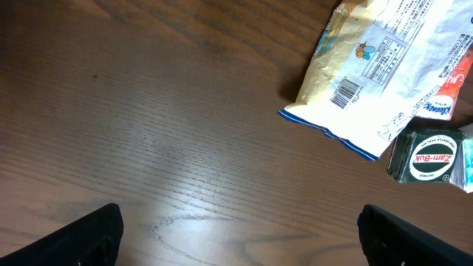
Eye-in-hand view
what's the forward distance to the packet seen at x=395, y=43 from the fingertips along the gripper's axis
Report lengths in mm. 149 millimeters
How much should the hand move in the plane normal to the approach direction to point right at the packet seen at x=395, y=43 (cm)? 13.5 centimeters right, then 5.2 centimeters up
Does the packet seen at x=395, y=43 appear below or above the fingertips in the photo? above
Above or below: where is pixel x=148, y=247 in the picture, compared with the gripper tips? below
